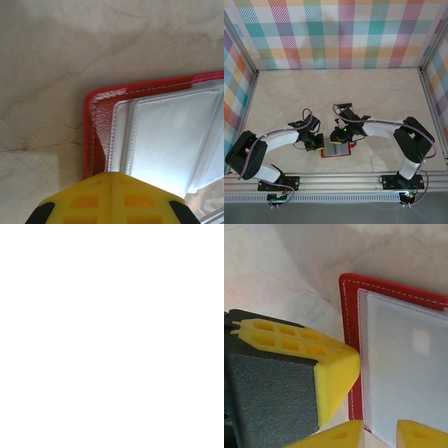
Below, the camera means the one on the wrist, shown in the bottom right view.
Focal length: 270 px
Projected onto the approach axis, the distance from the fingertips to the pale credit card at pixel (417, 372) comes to 0.038 m.
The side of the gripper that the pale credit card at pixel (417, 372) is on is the right.
